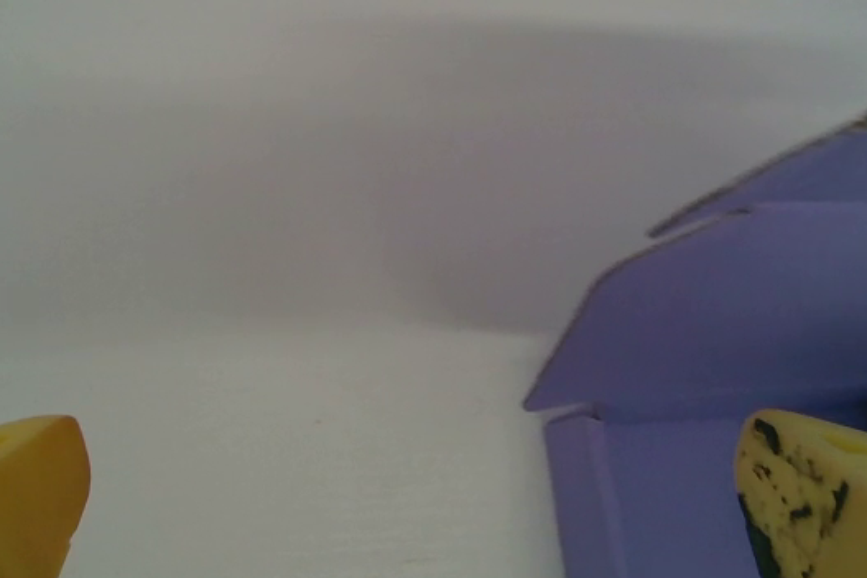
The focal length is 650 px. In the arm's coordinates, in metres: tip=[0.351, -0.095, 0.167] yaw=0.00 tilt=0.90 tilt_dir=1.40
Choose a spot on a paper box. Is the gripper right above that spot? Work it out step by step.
Paper box: at (787, 297)
Where the gripper would land: (327, 477)
Offset right in the picture ≈ 0.121 m
Offset up in the picture ≈ 0.045 m
Picture right, in the arm's axes = (cos(yaw), sin(yaw)) = (cos(0.00), sin(0.00)) = (1.000, 0.000)
Picture up, in the arm's axes = (-sin(yaw), cos(yaw)) = (0.000, 1.000)
Move = offset right × picture right + offset up × picture up = 0.121 × (1.000, 0.000) + 0.045 × (0.000, 1.000) = (0.121, 0.045) m
Target = tip + move = (0.351, -0.095) + (0.121, 0.045) = (0.472, -0.050) m
Distance to move = √(0.121² + 0.045²) = 0.129 m
Lined up (within 0.02 m)? 0.129 ≥ 0.02, so no
